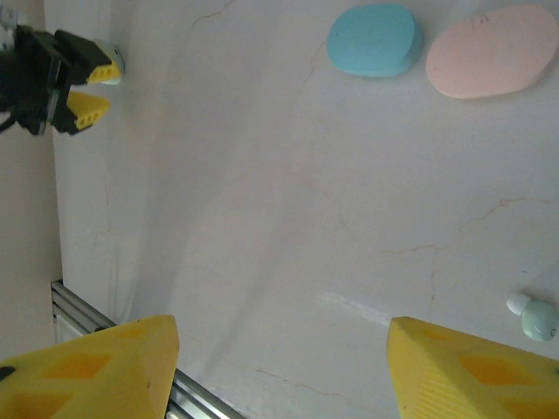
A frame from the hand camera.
Prompt: My hand camera: how far up or down to the blue oval case at (376, 39) from my aim in centimeters? Number only. Positive means down.
Response: -7.2

Prompt: What is the depth gap between the gripper fingertips and the blue oval case at (376, 39), along the approach direction only in centimeters? Number only.
Response: 16.5

Prompt: left or right to line up w/ the blue oval case at (376, 39)?
Response: right

